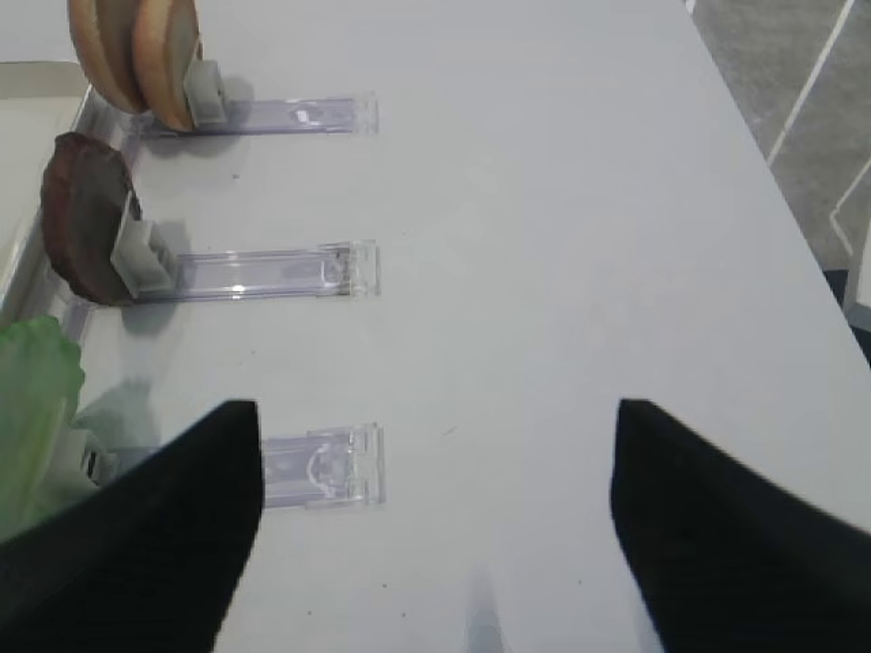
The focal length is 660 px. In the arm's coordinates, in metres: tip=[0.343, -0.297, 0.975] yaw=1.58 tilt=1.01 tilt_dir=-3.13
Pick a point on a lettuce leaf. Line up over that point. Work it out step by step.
Lettuce leaf: at (34, 410)
Spot straight below the gripper: (436, 639)
Offset right in the picture ≈ -0.149 m
Offset up in the picture ≈ 0.064 m
Picture right, in the arm's axes = (cos(yaw), sin(yaw)) = (cos(1.58), sin(1.58)) = (-0.009, 1.000)
Picture up, in the arm's axes = (-sin(yaw), cos(yaw)) = (-1.000, -0.009)
Move = offset right × picture right + offset up × picture up = -0.149 × (-0.009, 1.000) + 0.064 × (-1.000, -0.009) = (-0.063, -0.150) m
Target = tip + move = (0.343, -0.297) + (-0.063, -0.150) = (0.280, -0.447) m
Length of the move = √((-0.063)² + (-0.150)²) = 0.163 m
Lined up already (within 0.02 m)? 0.163 ≥ 0.02, so no
